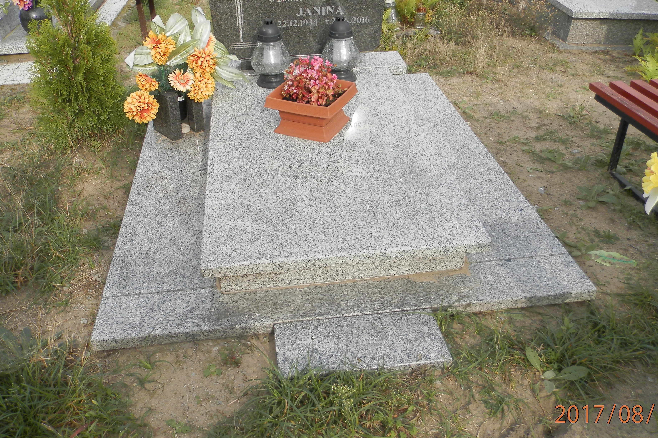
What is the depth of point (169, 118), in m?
2.944
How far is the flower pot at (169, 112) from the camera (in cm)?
296.9
